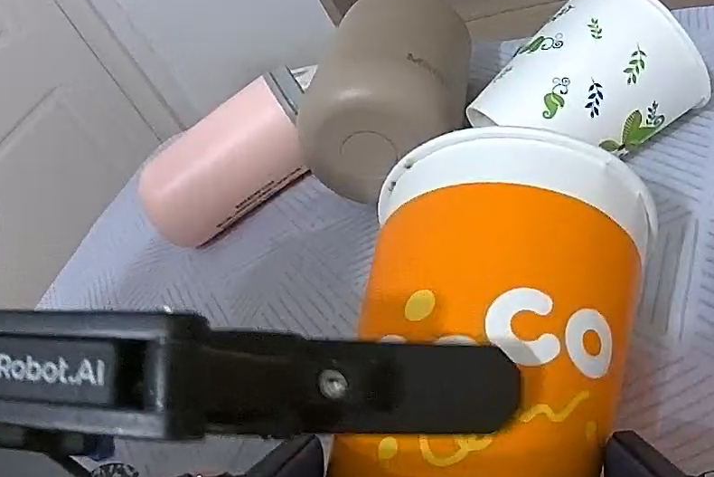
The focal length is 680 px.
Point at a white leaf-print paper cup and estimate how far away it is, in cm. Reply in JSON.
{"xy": [611, 69], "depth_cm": 23.9}
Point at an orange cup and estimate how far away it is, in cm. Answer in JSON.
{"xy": [515, 241], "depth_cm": 14.0}
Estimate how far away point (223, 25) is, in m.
1.296
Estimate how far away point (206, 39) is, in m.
1.338
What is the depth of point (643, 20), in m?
0.237
